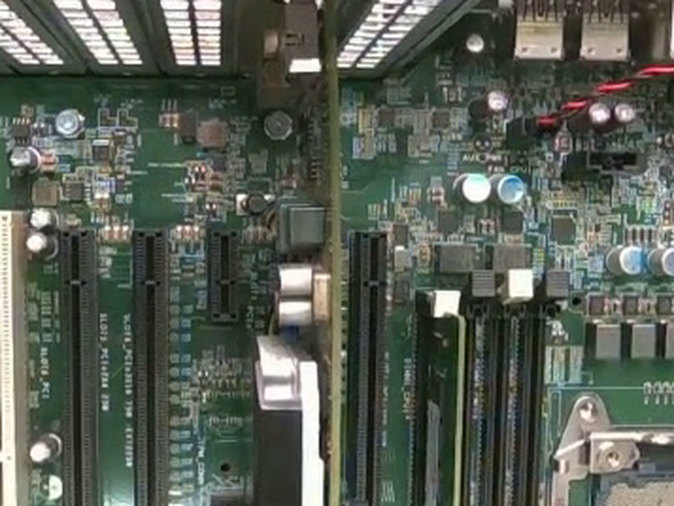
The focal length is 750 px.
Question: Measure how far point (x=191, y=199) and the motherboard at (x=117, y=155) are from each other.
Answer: Estimated: 1.0 inches.

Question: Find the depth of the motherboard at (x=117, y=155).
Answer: It's about 8.1 inches away.

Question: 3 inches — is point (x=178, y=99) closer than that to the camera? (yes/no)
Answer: No.

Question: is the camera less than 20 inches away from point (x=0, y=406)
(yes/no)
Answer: Yes.

